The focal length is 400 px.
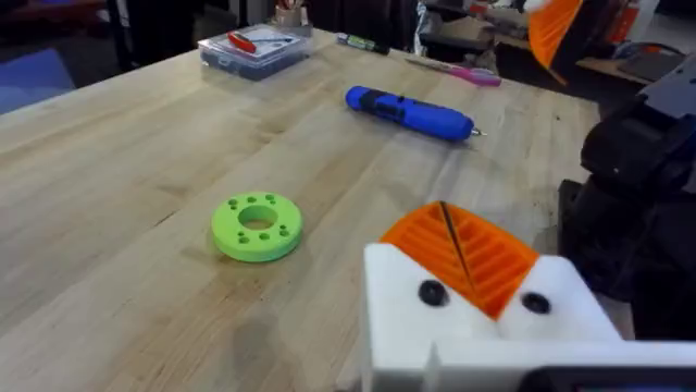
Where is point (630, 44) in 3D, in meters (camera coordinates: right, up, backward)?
(1.331, 0.726, -1.845)

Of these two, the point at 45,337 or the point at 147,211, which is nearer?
the point at 45,337

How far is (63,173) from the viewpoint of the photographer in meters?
0.440

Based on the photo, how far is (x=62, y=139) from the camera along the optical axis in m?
0.491

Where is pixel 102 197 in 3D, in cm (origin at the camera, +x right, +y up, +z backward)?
(-25.5, 0.2, -41.7)

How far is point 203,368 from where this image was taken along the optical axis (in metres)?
0.288

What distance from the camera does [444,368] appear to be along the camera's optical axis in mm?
84

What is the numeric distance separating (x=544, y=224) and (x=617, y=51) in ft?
5.817

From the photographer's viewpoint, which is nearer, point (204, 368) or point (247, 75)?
point (204, 368)

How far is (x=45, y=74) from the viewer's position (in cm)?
141.1

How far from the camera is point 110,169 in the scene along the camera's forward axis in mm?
457

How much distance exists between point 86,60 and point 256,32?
8.904ft

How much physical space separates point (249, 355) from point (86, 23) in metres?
3.962

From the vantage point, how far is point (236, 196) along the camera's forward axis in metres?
0.416

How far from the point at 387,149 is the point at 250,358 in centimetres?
36.2

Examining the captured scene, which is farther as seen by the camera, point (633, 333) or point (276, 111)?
point (276, 111)

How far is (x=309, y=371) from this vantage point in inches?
11.62
